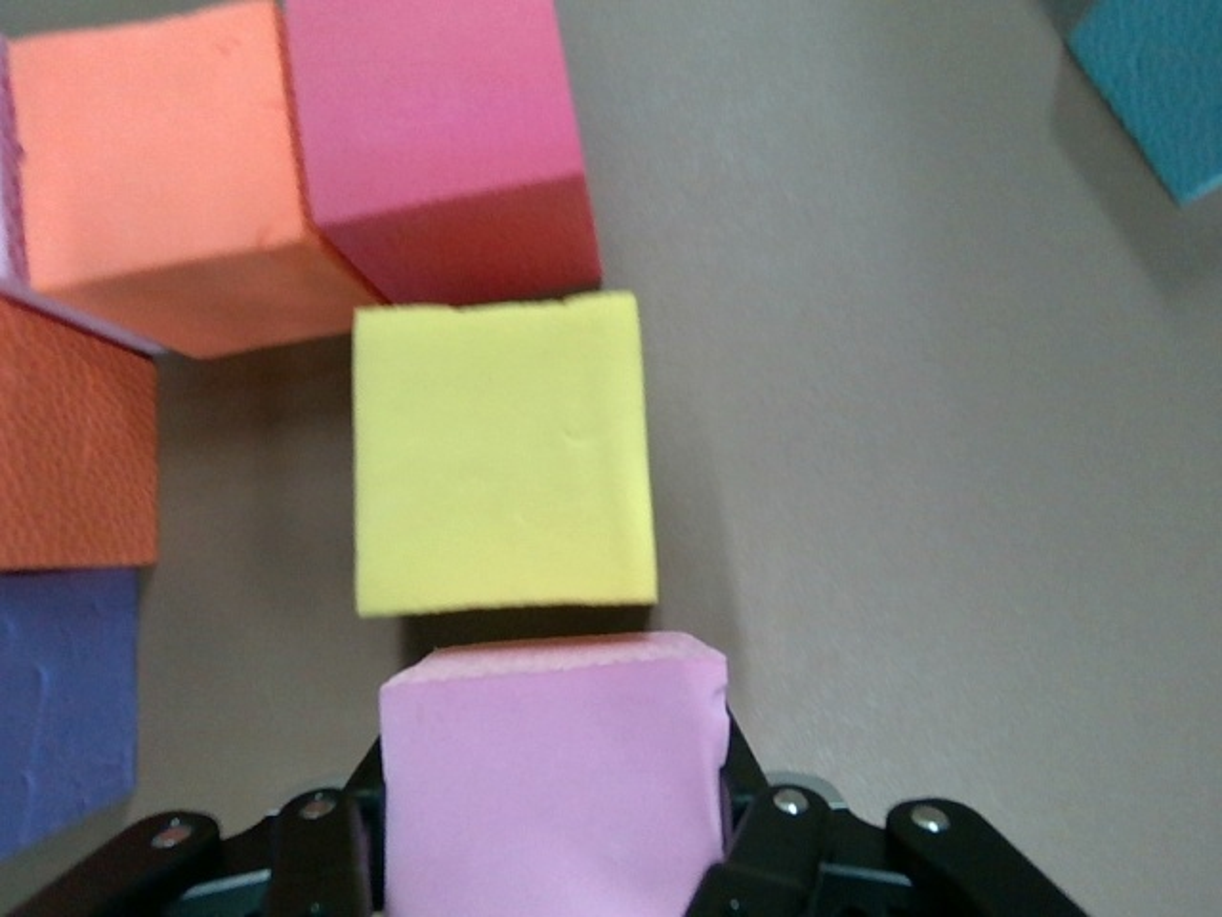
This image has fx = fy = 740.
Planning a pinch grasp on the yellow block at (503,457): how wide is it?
~2.3 inches.

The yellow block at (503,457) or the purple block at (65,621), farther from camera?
The purple block.

